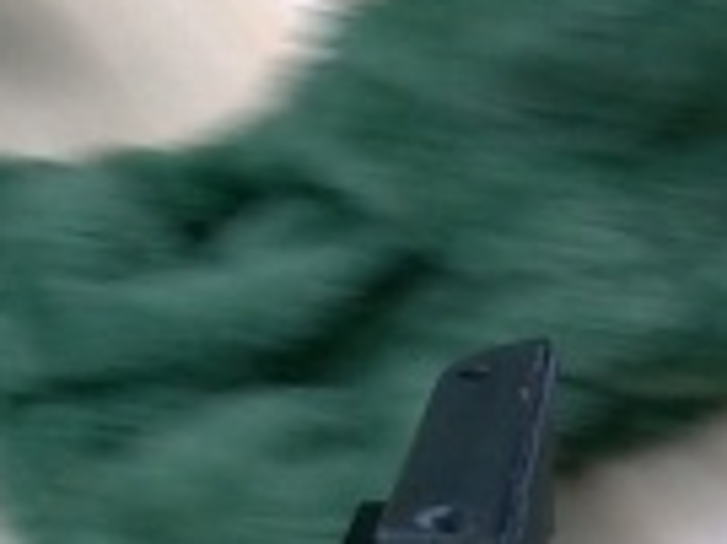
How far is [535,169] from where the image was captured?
0.552 feet

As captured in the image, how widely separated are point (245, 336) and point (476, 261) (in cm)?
3.5

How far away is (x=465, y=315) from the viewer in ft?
0.565

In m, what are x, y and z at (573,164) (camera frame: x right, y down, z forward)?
(0.030, -0.015, 0.167)

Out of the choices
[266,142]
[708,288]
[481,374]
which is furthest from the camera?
[266,142]

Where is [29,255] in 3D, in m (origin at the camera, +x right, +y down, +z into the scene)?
(-0.050, -0.002, 0.194)

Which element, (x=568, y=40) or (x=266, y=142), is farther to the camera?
(x=266, y=142)

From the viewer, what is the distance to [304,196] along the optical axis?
18.2cm

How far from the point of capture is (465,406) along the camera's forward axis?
0.091 meters

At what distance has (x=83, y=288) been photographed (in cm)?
18.7

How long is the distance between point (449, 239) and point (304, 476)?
1.55 inches

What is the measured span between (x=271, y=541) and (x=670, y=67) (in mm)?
85

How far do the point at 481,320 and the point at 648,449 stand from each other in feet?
0.115

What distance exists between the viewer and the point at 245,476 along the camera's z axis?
0.549ft

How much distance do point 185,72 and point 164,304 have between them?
9.2 cm

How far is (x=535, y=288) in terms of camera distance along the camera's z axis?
0.169 metres

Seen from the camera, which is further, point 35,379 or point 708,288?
point 35,379

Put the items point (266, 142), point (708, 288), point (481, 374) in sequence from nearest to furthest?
point (481, 374)
point (708, 288)
point (266, 142)

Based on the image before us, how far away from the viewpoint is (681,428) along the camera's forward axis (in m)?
0.179

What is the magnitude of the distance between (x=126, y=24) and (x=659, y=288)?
0.155m

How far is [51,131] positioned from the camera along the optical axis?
25.9 centimetres

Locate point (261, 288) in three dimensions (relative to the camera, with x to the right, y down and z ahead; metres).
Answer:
(-0.014, 0.003, 0.177)

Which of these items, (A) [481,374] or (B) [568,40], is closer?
(A) [481,374]
